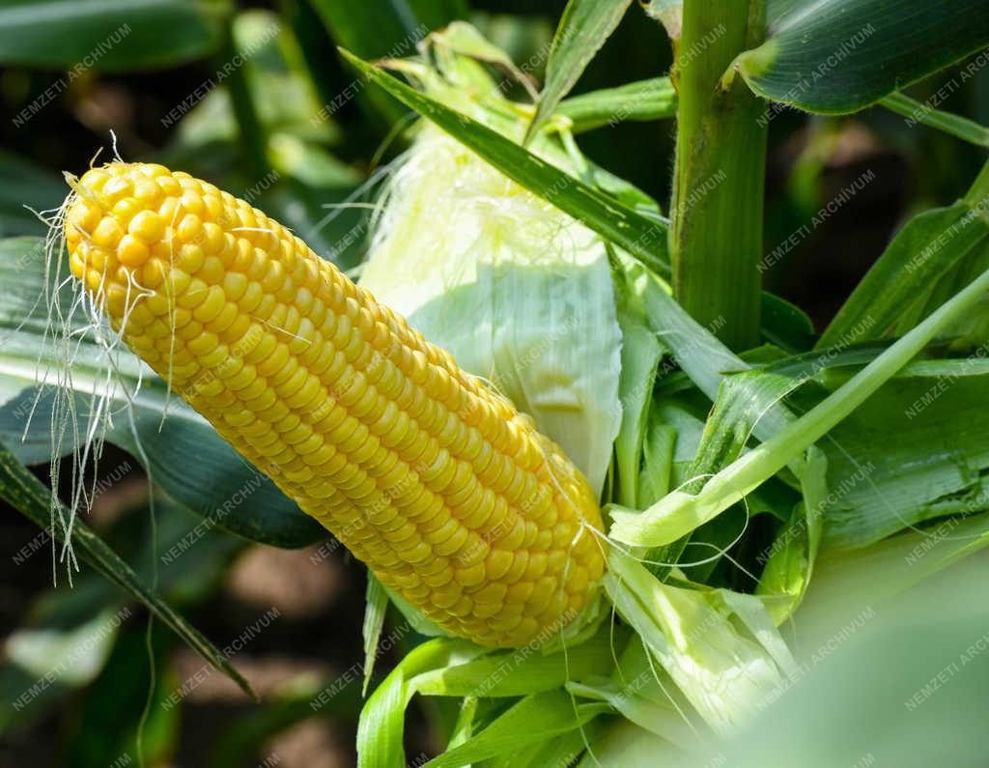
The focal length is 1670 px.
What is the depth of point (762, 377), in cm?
44.9
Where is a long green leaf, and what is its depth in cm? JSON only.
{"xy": [538, 175], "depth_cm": 49.5}
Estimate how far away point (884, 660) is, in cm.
31.5
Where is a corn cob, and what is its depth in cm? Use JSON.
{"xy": [342, 404], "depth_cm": 41.6}
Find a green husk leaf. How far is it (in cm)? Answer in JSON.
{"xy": [503, 288], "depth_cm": 50.8}
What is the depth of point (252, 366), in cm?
40.0
